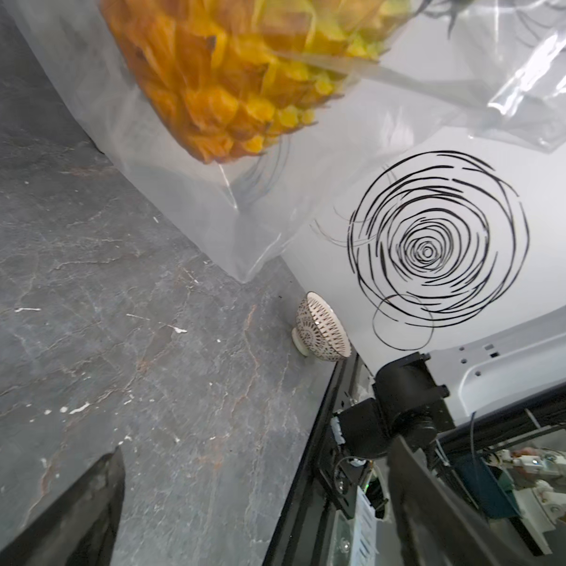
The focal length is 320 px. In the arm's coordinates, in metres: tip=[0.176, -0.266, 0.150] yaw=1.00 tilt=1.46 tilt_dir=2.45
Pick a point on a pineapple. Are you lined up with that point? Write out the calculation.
Pineapple: at (232, 95)
Where the gripper would land if it went straight down: below the image
Offset right in the image ≈ -0.064 m
Offset up in the image ≈ 0.098 m
Image right, in the arm's axes = (cos(yaw), sin(yaw)) = (cos(1.00), sin(1.00)) = (0.540, 0.841)
Image up, in the arm's axes = (-sin(yaw), cos(yaw)) = (-0.841, 0.540)
Move = offset right × image right + offset up × image up = -0.064 × (0.540, 0.841) + 0.098 × (-0.841, 0.540) = (-0.117, -0.001) m
New position = tip + move = (0.176, -0.266) + (-0.117, -0.001) = (0.059, -0.267) m
Distance to move = √((-0.117)² + (-0.001)²) = 0.117 m
Lined up (within 0.02 m)? 0.117 ≥ 0.02, so no
